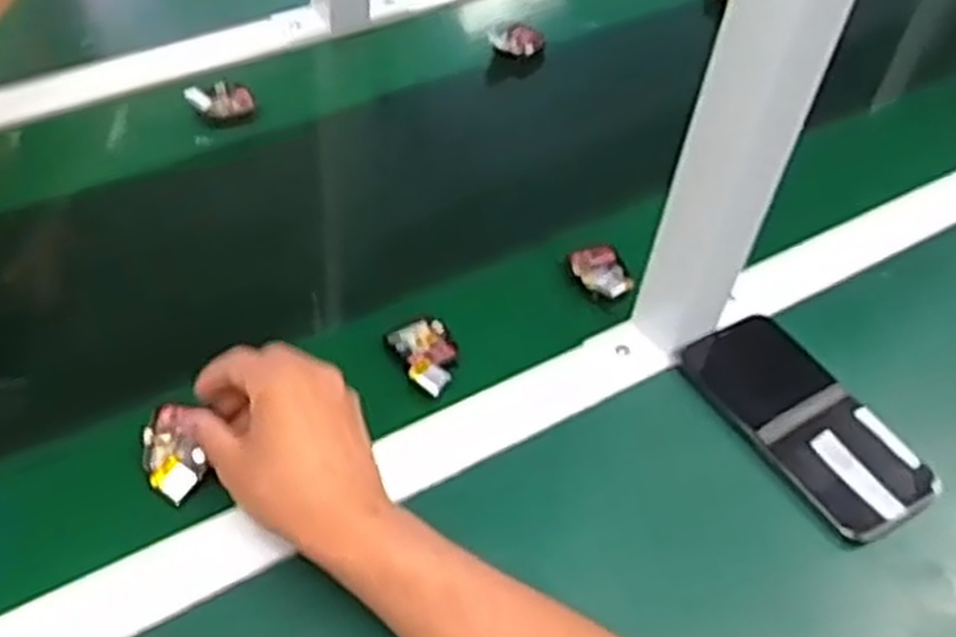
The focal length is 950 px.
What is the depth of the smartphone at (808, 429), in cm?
58.3
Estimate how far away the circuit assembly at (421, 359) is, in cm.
59.4
